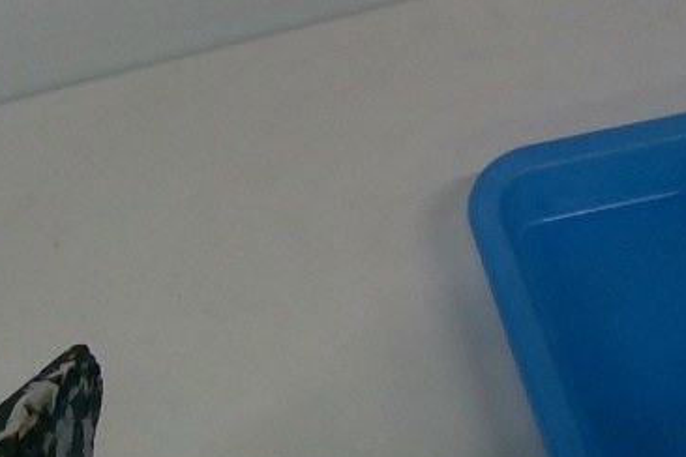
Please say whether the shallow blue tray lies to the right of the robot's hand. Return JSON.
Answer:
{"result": true}
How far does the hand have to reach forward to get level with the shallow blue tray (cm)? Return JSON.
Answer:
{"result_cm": 20.4}
